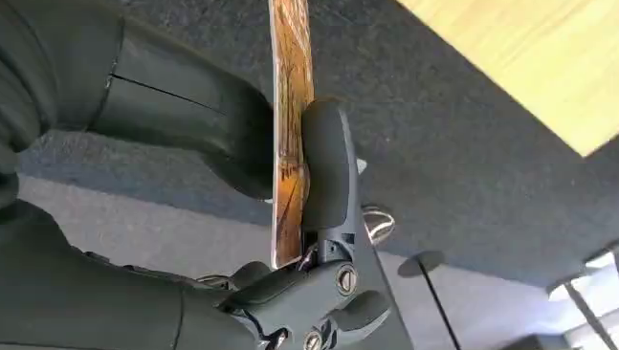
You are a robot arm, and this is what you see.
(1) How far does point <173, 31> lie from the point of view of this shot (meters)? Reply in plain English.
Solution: The distance between the lens and point <173, 31> is 1.03 m.
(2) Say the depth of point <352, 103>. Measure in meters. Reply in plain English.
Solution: From the lens, point <352, 103> is about 1.38 m away.
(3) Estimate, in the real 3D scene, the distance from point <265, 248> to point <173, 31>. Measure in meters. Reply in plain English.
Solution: distance from point <265, 248> to point <173, 31> is roughly 1.09 m
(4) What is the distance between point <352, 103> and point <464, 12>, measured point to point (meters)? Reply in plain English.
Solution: Straight-line distance, point <352, 103> to point <464, 12>: 1.08 m.
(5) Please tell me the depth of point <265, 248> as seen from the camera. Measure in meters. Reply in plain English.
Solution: The z-distance from the camera to point <265, 248> is 1.87 m.
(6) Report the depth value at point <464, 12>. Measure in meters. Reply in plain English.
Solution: The image puts point <464, 12> at a depth of 0.31 m.
